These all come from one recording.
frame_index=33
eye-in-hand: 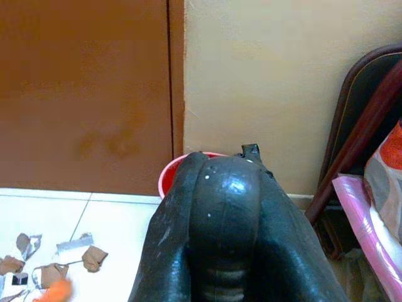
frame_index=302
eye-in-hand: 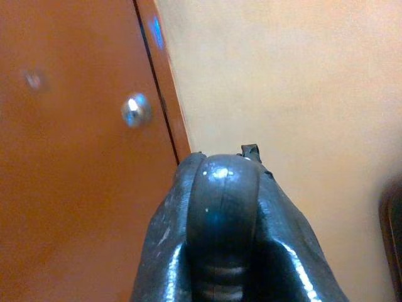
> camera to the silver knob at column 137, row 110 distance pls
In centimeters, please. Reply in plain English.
About 56.3 centimetres.
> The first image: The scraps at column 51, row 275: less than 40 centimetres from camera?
no
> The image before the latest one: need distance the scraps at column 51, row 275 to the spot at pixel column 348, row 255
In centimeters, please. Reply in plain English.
Roughly 89.7 centimetres.
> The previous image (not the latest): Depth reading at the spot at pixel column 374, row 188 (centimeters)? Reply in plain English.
61.6 centimetres.
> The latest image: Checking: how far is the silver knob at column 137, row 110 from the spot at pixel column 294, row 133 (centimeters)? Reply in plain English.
I get 35.1 centimetres.
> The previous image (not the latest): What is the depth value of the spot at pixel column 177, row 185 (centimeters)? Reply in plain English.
Approximately 7.1 centimetres.
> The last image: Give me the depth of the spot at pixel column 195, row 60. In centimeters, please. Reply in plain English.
53.1 centimetres.
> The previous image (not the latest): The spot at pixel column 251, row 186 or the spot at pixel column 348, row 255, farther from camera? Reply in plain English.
The spot at pixel column 348, row 255 is farther.
